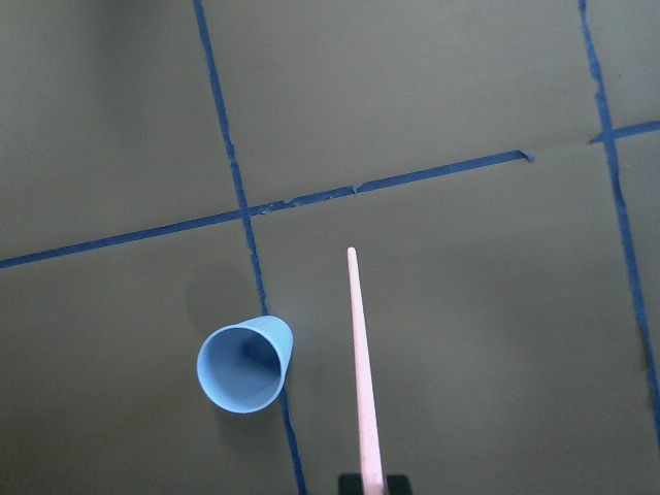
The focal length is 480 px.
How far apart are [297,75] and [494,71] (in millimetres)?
209

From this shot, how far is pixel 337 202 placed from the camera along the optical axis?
52.7 cm

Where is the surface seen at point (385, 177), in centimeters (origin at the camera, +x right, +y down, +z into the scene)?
(5.9, -7.4, 51.9)

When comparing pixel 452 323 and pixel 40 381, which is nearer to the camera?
pixel 452 323

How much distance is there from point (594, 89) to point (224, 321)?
18.47 inches

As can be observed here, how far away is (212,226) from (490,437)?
0.388m

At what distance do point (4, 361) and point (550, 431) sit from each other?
0.651 m

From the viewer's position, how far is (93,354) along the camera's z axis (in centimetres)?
57.8

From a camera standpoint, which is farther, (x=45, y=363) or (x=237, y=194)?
(x=45, y=363)

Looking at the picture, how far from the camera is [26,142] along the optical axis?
57.2cm

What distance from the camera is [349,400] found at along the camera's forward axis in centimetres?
54.0

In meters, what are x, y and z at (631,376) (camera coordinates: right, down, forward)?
(0.315, 0.137, 0.498)

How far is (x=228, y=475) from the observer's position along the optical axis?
565mm

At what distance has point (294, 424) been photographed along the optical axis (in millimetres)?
550

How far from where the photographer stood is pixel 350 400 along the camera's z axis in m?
0.540

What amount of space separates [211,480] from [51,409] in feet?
0.722

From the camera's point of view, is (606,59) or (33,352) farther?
(33,352)

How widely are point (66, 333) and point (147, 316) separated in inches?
4.30

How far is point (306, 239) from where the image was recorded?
53.5 cm

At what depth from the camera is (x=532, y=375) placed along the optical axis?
51.1 cm

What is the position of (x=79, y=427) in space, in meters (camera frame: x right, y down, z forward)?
(-0.310, 0.224, 0.586)
